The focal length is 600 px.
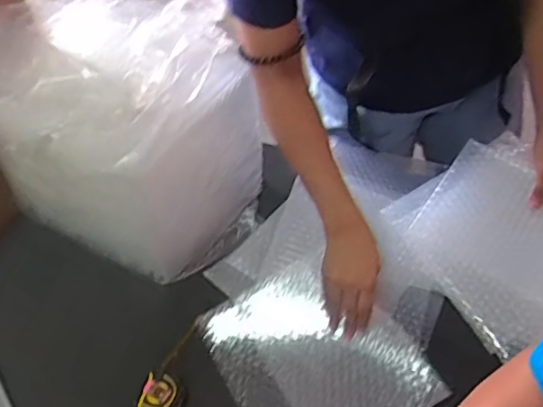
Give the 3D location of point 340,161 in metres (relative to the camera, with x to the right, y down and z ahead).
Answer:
(0.111, -0.067, 0.963)

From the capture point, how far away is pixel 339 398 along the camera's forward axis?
2.374 feet

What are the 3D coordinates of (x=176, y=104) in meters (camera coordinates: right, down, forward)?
(-0.113, -0.118, 0.716)

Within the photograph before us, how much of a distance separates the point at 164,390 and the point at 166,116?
332mm

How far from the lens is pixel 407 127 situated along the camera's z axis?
95.0cm

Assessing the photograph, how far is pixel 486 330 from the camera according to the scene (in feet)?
2.49

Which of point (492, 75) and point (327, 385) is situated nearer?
point (327, 385)

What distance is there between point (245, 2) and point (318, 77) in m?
0.26

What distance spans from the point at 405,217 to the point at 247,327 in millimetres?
274

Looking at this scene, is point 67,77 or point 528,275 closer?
point 67,77

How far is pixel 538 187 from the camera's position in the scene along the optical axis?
2.687 feet

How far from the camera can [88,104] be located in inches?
27.47

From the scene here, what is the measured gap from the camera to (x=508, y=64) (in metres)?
0.86

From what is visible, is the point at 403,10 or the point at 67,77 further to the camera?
the point at 403,10

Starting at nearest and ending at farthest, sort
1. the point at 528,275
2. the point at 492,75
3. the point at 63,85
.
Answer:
the point at 63,85 → the point at 528,275 → the point at 492,75

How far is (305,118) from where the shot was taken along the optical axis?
0.77 metres

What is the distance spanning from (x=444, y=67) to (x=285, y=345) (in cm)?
46.9

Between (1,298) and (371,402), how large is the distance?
1.651 ft

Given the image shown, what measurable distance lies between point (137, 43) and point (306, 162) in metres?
0.26

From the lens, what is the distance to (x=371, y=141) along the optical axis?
0.97 metres

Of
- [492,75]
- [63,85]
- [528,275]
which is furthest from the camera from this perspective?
[492,75]

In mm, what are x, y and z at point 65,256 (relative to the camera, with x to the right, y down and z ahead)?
(-291, 74, 839)

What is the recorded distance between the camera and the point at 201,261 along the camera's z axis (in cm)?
87.3
